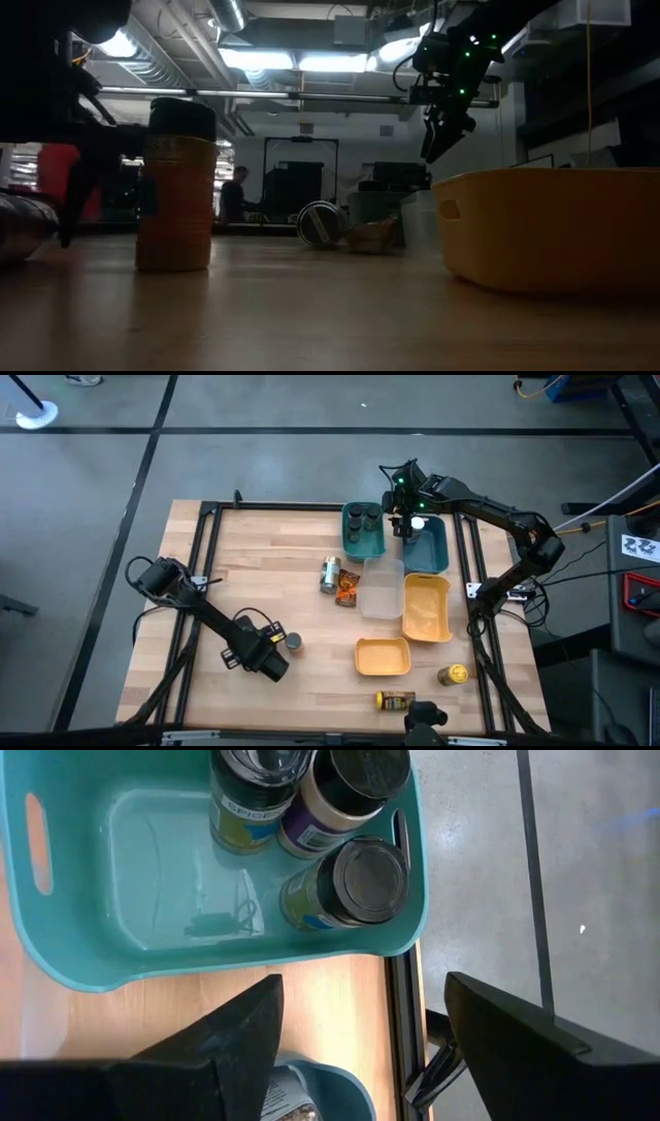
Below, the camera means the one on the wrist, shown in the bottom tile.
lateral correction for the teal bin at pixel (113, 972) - Left
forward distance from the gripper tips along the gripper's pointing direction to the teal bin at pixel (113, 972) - 2 inches
